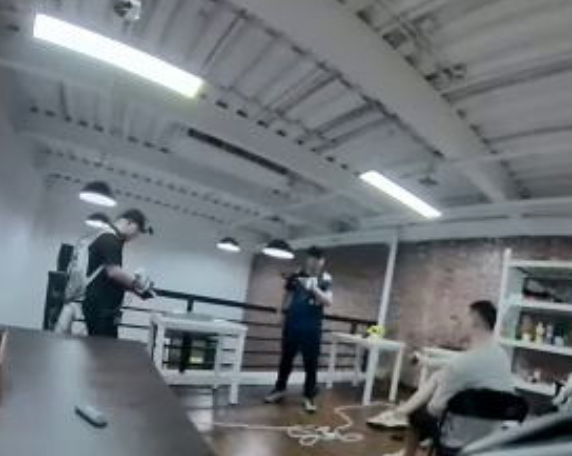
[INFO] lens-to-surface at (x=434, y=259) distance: 13.5 ft.
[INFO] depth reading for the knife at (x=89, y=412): 1.7 ft.
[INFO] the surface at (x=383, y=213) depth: 15.4 ft.
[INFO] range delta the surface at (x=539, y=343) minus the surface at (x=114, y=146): -7.2 ft.
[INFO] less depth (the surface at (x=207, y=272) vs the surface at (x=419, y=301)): The surface at (x=419, y=301).
